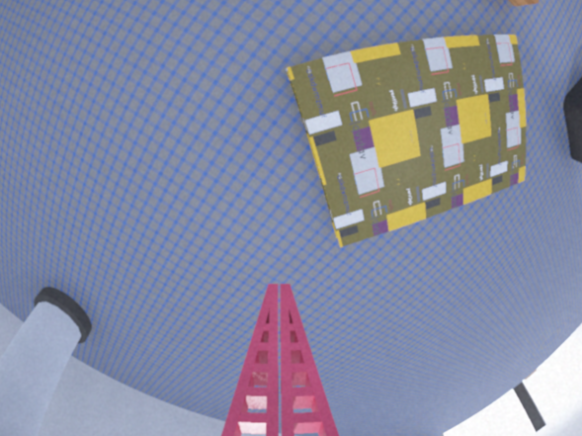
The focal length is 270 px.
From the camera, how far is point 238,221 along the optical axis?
0.22 m

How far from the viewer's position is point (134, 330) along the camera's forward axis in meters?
0.28

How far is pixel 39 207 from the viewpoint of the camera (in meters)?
0.19

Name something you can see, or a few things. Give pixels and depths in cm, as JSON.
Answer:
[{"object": "book", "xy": [412, 128], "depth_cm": 17.6}]

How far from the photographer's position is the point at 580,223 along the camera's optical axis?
0.26m

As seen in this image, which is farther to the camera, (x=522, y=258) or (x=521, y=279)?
(x=521, y=279)

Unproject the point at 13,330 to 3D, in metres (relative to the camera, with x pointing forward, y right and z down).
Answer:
(0.249, -0.452, 0.186)

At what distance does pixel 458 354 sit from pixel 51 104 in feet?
2.05

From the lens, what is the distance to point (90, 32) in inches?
5.26

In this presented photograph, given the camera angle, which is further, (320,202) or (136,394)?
(136,394)

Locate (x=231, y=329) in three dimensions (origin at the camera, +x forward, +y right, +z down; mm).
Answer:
(278, -65, 123)

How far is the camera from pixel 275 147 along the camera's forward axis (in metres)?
0.19

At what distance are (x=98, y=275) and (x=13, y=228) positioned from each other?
13.5 centimetres

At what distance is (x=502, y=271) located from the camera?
27.8 centimetres

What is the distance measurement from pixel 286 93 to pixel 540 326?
26.52 inches

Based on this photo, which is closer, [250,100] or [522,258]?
[250,100]

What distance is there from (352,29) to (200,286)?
0.25 meters

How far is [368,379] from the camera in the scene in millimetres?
356
